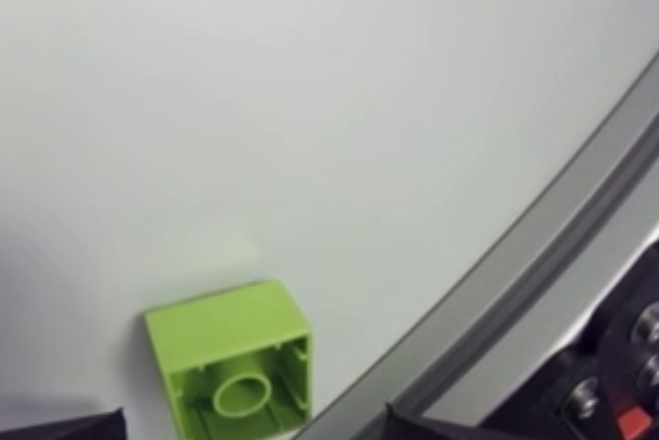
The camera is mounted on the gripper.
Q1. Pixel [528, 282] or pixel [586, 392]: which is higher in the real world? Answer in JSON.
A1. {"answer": "pixel [586, 392]"}

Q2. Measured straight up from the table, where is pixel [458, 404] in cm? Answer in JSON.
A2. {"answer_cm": 3}

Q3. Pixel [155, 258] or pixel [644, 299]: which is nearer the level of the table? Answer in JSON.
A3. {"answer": "pixel [155, 258]"}

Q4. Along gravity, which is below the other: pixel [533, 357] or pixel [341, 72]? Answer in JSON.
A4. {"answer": "pixel [341, 72]"}

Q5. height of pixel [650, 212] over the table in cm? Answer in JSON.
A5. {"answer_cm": 3}

